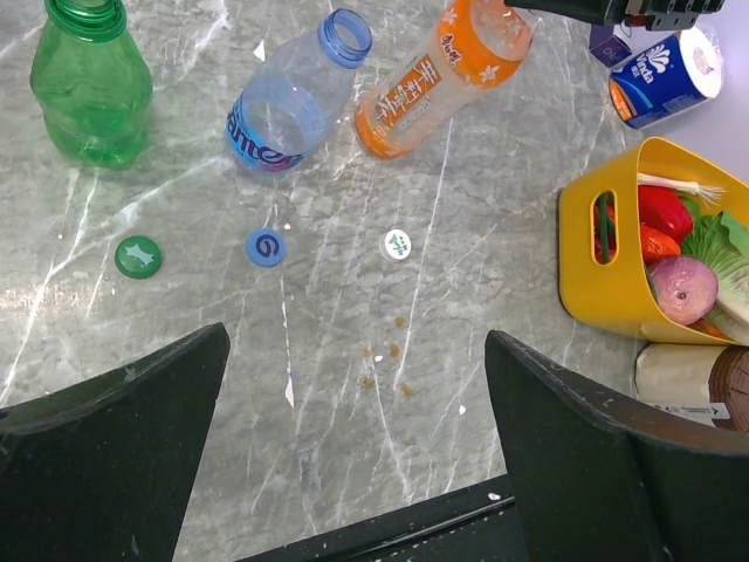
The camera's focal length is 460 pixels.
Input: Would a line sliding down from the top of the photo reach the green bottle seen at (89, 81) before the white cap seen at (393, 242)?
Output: yes
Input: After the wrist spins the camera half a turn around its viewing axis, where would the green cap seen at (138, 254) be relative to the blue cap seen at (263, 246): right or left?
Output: right
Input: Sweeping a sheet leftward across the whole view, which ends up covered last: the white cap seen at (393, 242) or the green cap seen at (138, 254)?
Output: the green cap
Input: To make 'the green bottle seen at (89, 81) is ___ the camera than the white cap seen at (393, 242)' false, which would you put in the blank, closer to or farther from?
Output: farther from
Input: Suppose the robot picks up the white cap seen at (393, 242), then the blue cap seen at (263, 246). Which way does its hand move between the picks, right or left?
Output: left
